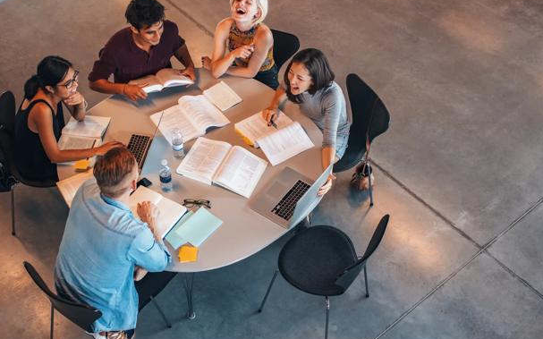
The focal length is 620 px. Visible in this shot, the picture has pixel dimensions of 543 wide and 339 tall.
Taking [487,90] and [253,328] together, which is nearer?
[253,328]

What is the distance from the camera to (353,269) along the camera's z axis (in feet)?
10.7

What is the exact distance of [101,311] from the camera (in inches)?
122

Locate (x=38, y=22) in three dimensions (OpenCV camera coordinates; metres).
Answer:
(-2.14, -1.35, 5.64)

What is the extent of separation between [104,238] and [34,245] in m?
1.55

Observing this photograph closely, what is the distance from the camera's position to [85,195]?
9.67 feet

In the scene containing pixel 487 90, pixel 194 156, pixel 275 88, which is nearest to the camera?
pixel 194 156

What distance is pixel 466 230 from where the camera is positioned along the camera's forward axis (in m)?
4.45

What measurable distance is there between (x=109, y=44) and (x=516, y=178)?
313 centimetres

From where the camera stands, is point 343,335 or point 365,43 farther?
point 365,43

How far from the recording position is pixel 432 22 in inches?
235

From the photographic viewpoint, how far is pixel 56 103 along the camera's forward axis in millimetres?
3722

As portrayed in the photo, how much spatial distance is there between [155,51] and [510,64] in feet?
10.7

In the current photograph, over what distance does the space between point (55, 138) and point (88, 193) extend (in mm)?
806

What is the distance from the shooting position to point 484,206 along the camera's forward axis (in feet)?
15.1

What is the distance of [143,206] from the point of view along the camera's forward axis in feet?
10.7

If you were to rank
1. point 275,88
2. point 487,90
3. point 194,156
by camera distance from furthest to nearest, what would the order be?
point 487,90
point 275,88
point 194,156

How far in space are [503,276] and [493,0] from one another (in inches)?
126

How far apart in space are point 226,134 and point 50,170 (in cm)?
115

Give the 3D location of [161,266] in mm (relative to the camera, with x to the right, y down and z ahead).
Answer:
(-555, 487, 3127)

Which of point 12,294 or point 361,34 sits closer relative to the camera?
point 12,294

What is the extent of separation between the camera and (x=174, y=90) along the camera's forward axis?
4075mm

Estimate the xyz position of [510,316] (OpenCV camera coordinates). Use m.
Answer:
(1.52, 0.93, 4.04)
